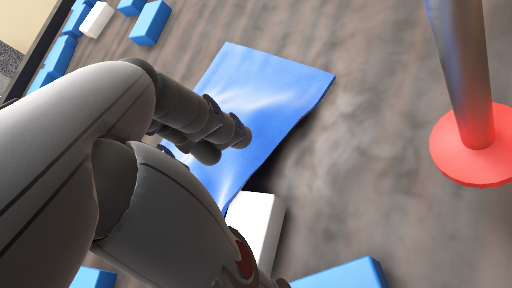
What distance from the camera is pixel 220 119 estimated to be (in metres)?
0.172

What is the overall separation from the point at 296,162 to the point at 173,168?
28.0 cm

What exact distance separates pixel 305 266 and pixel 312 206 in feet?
0.177

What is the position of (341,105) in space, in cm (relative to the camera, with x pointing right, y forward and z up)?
(8.7, 36.4, 3.9)

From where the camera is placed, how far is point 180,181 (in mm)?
91

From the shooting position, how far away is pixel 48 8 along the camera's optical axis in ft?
5.497

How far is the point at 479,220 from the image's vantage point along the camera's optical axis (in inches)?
10.14

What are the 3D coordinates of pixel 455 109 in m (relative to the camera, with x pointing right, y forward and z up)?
(0.103, 0.185, 0.018)

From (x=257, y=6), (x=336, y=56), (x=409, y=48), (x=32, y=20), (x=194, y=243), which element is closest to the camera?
(x=194, y=243)

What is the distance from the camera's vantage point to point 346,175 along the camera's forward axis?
32.9cm

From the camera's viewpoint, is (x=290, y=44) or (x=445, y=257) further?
(x=290, y=44)

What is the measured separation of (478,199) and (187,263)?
0.250 meters

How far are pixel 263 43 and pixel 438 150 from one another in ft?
0.980

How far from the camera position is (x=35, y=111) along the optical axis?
0.078m

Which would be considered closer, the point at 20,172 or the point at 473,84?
the point at 20,172

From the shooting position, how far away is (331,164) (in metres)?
0.342

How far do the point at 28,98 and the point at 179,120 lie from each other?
0.070m

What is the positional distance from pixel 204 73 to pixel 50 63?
490mm

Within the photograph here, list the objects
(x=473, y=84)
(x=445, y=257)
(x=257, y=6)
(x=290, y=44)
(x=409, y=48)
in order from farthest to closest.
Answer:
(x=257, y=6), (x=290, y=44), (x=409, y=48), (x=445, y=257), (x=473, y=84)

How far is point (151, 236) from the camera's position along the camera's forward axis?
0.085 meters

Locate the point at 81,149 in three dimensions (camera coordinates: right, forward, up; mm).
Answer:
(-37, 77, -1)

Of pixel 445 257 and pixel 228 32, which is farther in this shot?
pixel 228 32

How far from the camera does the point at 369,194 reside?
310 mm
